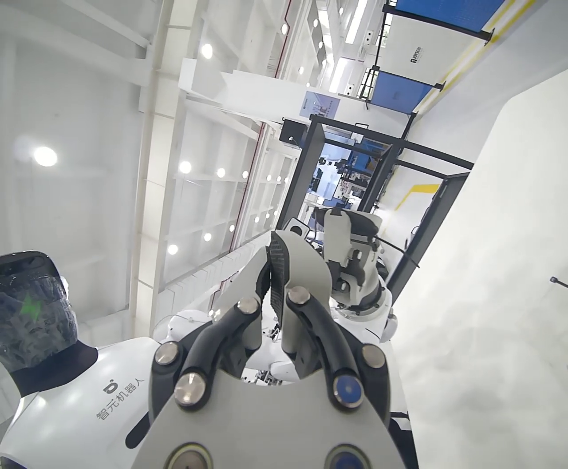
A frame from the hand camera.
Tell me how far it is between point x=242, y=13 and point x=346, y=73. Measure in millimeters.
I'd say 2807 mm.

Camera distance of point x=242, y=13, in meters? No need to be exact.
Approximately 3.25 m.

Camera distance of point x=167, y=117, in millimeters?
2659 mm.

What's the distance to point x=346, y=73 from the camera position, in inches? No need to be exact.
It's 195 in away.

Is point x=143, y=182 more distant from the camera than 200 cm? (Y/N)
Y

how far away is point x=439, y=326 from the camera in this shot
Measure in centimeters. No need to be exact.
It's about 38 cm away.

